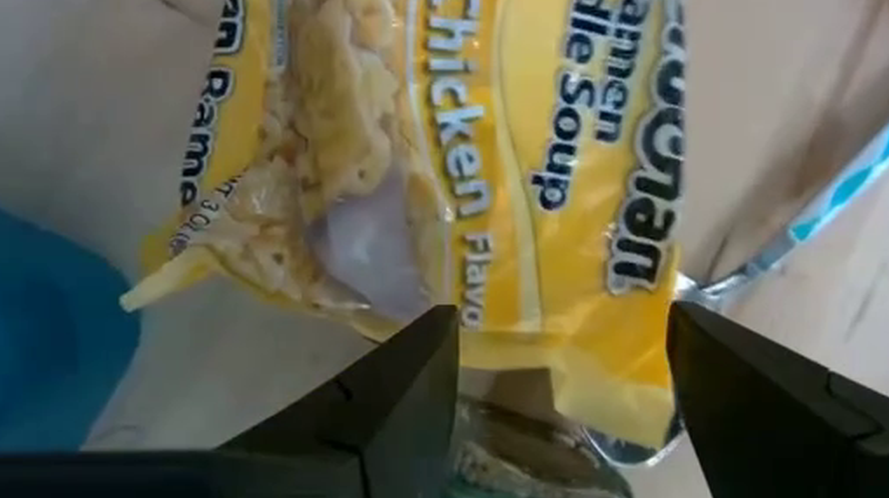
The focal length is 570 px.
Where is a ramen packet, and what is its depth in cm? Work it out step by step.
Location: (433, 161)
Edge pixels: (211, 64), (680, 187)
Apparent span = √((680 − 211)² + (187 − 64)²) = 485 px
Real span ≈ 10.1 cm
Distance from the camera = focal length × real span / apparent span = 570 × 10.1 / 485 = 11.9 cm
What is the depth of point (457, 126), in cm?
11.1
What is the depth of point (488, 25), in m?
0.11
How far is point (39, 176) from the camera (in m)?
0.14
